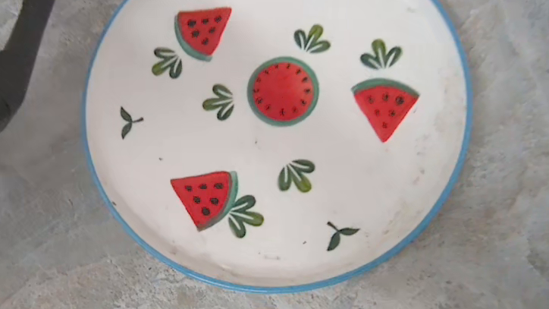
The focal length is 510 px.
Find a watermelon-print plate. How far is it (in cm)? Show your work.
Pixel: (277, 99)
Edges: (84, 109), (470, 109)
Apparent span = 470 - 84 = 386 px
True span ≈ 20.1 cm
Distance = focal length * true span / apparent span = 510 * 20.1 / 386 = 26.6 cm
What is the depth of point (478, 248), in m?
0.26
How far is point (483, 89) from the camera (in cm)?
28.3
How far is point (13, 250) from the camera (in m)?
0.28
